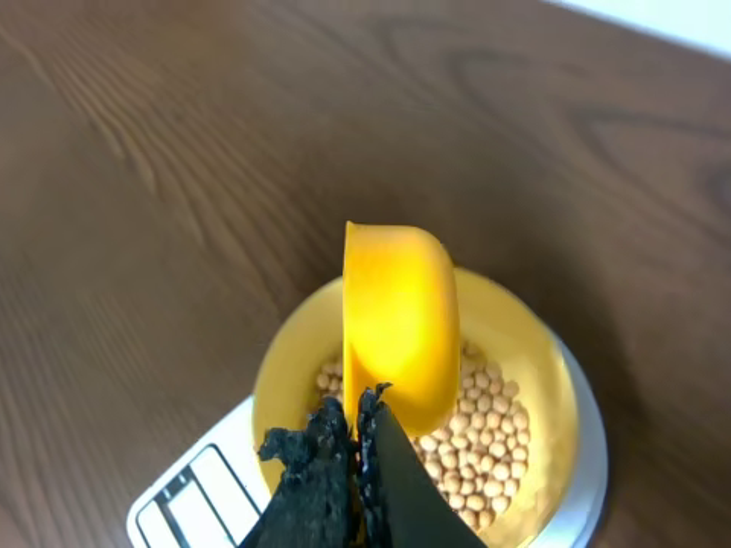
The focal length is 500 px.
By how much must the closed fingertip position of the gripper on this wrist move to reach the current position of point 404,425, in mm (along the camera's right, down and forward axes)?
(15, 3, 28)

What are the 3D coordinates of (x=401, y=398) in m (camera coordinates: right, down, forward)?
(0.008, 0.030, 0.120)

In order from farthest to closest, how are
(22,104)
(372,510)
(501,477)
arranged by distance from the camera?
(22,104)
(501,477)
(372,510)

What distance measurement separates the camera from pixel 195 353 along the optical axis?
11.95 inches

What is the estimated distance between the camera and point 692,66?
0.358 metres

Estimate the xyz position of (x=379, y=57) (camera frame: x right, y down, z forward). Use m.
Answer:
(0.012, -0.186, 0.422)

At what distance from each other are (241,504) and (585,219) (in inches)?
9.95

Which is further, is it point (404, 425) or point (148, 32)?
point (148, 32)

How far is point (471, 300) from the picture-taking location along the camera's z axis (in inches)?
8.32

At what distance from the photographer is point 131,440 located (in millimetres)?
281

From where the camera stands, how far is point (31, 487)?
275 mm

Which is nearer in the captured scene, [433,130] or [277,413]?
[277,413]

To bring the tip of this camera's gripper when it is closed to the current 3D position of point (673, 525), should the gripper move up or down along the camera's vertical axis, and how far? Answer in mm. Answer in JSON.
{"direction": "down", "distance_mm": 76}

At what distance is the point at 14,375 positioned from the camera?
31.6 centimetres

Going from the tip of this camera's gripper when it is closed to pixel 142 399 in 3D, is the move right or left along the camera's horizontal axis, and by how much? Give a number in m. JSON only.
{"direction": "left", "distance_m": 0.130}

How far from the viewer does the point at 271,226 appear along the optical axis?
0.346 metres

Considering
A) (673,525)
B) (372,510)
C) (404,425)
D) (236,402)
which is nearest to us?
(372,510)

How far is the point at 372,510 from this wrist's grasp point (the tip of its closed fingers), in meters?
0.032

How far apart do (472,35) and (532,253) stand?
218 mm

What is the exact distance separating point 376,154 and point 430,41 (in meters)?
0.131

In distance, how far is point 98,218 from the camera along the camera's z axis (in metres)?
0.379

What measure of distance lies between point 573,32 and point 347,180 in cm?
22.0

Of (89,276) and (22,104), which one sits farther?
(22,104)

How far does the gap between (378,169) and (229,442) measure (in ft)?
0.686

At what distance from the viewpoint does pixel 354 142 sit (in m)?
0.374

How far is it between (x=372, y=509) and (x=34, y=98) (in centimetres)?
57.7

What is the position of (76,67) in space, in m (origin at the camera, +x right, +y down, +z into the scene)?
(-0.303, -0.217, 0.497)
